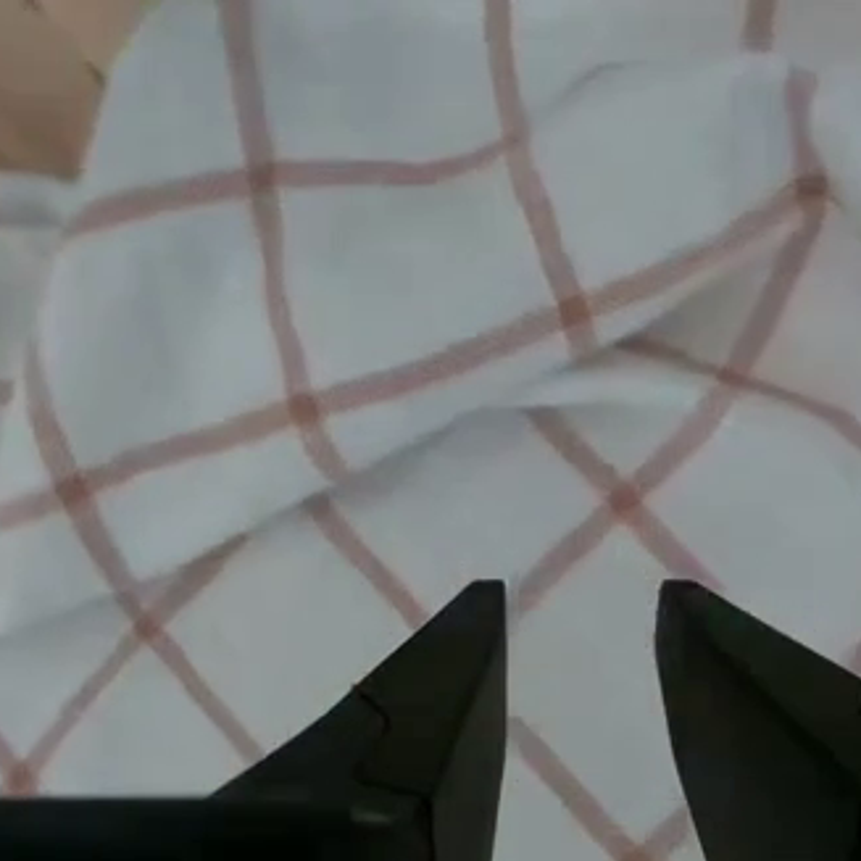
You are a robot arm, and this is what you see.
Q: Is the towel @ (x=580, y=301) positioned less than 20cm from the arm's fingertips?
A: Yes.
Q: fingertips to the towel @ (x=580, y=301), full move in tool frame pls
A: Right: 0.5cm, up: 2.3cm, forward: 11.3cm.
